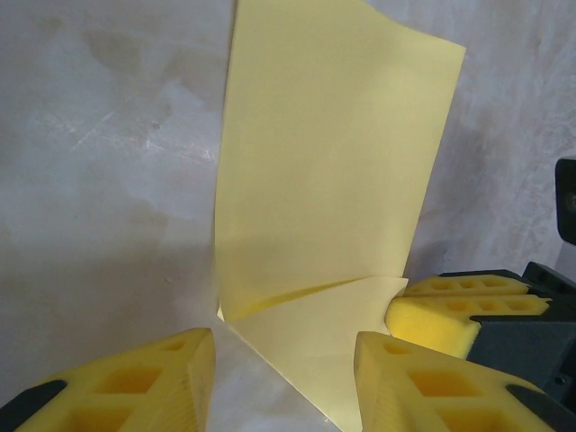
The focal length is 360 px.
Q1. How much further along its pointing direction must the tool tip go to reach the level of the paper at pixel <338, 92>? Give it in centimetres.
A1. 5.4 centimetres

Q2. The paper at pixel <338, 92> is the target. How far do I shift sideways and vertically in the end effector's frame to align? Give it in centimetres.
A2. right 1.8 centimetres; up 5.8 centimetres

